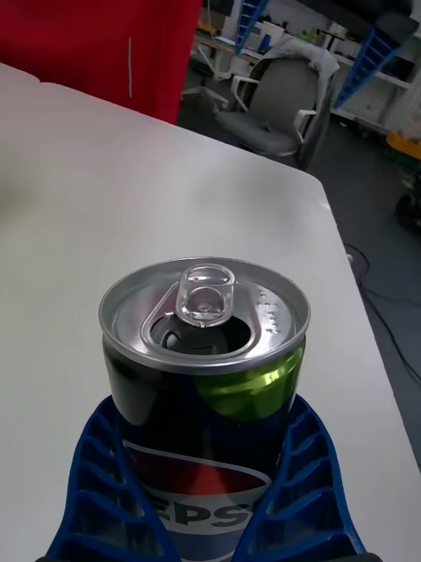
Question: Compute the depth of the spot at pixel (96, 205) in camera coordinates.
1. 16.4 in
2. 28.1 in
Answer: 1

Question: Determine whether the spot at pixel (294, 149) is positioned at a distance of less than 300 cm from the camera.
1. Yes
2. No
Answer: 1

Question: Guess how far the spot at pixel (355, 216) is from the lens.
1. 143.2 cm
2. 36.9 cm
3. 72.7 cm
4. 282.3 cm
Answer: 4

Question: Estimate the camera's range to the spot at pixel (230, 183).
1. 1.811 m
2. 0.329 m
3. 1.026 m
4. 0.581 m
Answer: 4

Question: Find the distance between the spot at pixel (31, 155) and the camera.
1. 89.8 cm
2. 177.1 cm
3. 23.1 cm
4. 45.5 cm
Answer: 4

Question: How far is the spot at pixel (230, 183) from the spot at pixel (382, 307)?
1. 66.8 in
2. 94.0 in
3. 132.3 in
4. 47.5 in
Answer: 1

